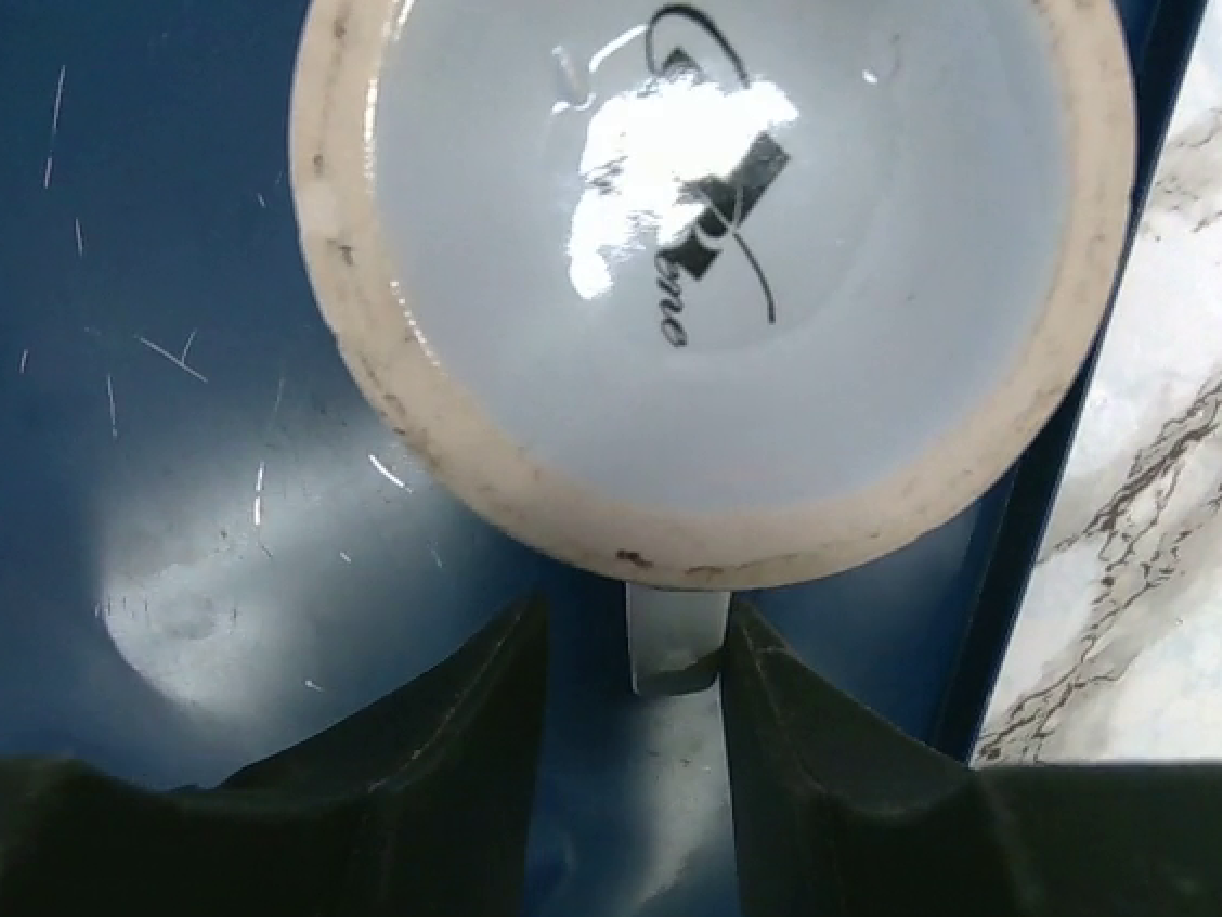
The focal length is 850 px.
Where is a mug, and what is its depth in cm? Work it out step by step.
Pixel: (718, 276)
Edges: (334, 336), (1093, 336)
Size in pixels = 1093 - 334 = 759 px
Physical size ~ 6.9 cm
Distance = focal length * physical size / size in pixels = 850 * 6.9 / 759 = 7.7 cm
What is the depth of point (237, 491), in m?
0.159
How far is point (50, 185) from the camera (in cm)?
14.7
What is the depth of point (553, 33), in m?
0.071
